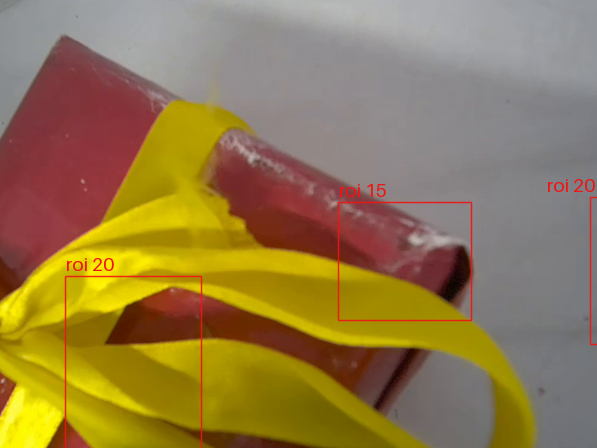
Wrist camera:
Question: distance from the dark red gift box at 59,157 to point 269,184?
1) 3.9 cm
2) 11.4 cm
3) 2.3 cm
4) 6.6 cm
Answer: 4

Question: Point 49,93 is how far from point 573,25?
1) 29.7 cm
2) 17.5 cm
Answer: 2

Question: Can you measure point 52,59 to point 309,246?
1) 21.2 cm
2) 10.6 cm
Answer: 2

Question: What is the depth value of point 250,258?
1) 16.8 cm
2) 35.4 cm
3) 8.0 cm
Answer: 3

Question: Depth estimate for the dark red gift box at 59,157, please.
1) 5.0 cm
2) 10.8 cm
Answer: 2

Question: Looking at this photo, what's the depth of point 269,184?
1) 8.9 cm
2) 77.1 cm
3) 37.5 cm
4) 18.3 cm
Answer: 1

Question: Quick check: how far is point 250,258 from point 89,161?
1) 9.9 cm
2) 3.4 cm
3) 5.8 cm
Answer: 3

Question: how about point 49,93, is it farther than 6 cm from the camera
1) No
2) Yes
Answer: 2

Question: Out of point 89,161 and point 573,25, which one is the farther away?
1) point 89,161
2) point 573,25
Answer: 2

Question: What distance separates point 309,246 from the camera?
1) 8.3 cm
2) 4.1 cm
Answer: 1

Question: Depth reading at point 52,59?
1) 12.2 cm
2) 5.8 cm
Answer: 1

